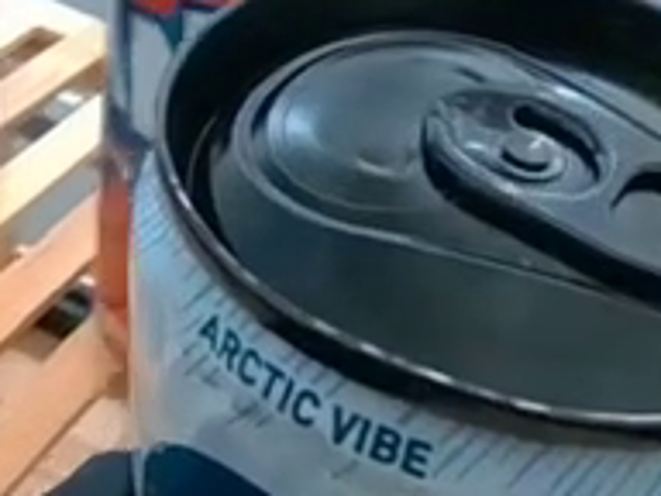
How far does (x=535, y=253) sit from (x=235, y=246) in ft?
0.069

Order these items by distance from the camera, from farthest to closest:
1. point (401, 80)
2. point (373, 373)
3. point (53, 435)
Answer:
point (53, 435) → point (401, 80) → point (373, 373)

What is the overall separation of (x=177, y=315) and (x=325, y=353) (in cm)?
1.3

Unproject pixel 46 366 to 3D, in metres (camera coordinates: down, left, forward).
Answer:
(0.025, 0.059, 0.231)

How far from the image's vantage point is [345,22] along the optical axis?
9.6cm

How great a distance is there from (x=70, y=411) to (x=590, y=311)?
0.542 feet

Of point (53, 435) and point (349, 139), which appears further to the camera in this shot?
point (53, 435)

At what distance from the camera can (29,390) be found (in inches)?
8.89

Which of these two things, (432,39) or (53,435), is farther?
(53,435)

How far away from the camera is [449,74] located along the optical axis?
0.307 ft

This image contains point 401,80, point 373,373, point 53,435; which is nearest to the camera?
point 373,373

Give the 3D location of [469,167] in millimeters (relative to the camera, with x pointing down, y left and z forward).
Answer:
(-6, -10, 82)

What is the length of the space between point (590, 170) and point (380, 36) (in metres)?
0.022

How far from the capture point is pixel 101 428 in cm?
23.0

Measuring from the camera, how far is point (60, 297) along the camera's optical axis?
0.249 m

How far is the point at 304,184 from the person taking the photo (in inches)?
3.21

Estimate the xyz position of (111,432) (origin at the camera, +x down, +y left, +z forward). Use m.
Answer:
(0.038, 0.045, 0.230)

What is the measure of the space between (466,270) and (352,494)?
1.7 cm

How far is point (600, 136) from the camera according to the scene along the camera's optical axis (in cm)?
8.8

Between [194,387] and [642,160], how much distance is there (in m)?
0.038

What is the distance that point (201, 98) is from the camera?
87 millimetres

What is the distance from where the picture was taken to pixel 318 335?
0.227ft

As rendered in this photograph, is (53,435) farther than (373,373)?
Yes
